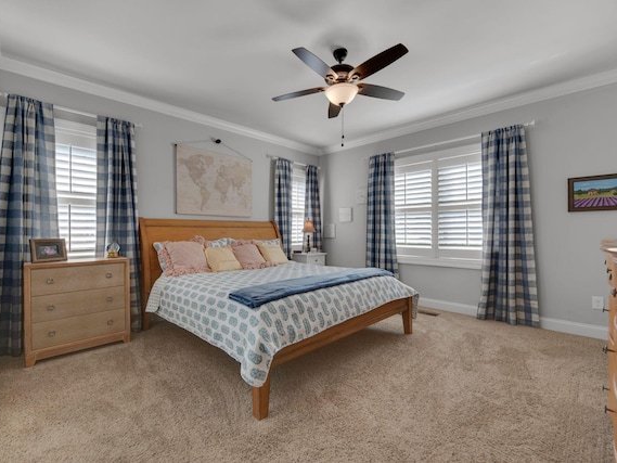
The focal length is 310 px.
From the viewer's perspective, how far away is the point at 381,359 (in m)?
2.65

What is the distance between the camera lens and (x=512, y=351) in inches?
111

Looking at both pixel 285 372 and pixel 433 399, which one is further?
pixel 285 372

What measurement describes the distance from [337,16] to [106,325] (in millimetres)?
3279

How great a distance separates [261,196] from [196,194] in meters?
1.10

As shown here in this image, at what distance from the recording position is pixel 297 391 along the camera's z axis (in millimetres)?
2126

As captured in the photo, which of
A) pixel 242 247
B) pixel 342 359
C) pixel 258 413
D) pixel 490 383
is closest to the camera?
pixel 258 413

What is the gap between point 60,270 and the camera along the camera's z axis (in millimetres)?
2651

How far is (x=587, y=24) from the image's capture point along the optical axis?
234cm

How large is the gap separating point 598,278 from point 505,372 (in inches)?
67.8

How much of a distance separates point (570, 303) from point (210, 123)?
15.7 feet

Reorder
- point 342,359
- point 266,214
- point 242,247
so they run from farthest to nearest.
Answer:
1. point 266,214
2. point 242,247
3. point 342,359

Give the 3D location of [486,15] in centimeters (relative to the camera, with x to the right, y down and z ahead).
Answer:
(127, -155, 224)

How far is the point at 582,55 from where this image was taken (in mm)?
2771

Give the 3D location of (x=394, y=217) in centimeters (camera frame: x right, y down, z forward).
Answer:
(130, -21, 473)

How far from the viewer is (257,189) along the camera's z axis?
15.8 feet

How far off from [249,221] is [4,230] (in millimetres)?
2666

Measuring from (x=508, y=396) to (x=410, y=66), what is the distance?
2797 millimetres

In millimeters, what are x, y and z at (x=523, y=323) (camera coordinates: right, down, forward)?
(2429, 1043, 3547)

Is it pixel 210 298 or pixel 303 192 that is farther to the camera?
pixel 303 192

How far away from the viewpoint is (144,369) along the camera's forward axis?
247 centimetres

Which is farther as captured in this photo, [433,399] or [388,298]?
[388,298]

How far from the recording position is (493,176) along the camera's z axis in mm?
3739
